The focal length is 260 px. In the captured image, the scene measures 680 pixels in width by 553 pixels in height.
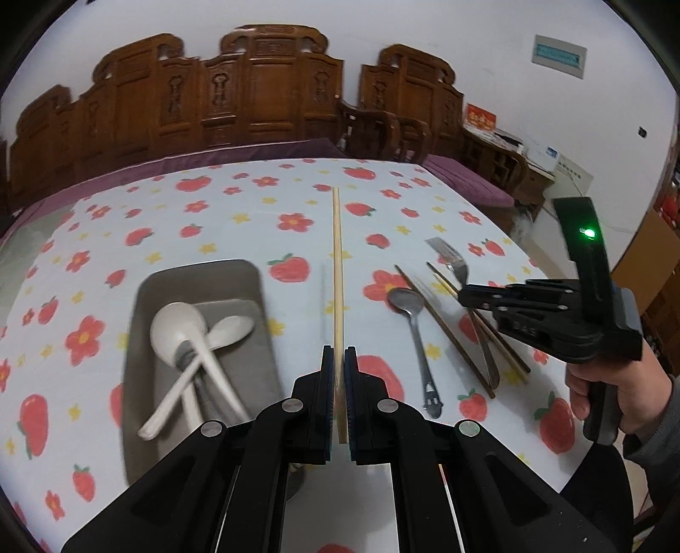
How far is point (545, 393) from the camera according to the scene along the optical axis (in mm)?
228

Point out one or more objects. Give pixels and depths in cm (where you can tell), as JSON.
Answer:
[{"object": "pale bamboo chopstick", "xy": [337, 264]}, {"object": "strawberry-print cloth", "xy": [255, 200], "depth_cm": 42.6}, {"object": "metal spoon", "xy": [414, 336], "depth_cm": 26.8}, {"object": "strawberry-print tablecloth", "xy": [238, 221], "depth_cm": 37.3}]

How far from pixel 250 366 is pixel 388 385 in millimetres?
126

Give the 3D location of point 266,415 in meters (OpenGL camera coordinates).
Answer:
(-0.022, -0.038, -0.071)

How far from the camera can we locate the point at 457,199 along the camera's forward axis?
58.2 centimetres

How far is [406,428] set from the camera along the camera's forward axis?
2.56 inches

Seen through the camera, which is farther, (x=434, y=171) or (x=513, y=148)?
(x=513, y=148)

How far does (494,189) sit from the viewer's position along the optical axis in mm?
1036

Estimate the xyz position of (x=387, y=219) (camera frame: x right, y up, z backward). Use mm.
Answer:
(84, 122, -438)

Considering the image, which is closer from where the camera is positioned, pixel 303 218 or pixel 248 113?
pixel 303 218

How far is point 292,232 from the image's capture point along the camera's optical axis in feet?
1.213

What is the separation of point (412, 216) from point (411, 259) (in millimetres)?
136

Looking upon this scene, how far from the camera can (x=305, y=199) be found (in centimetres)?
44.7

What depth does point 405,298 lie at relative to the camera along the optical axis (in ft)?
0.981

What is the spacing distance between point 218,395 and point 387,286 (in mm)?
225

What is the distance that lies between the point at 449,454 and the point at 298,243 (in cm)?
32.4

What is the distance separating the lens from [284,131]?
106.0cm

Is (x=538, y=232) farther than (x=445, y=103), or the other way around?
(x=538, y=232)
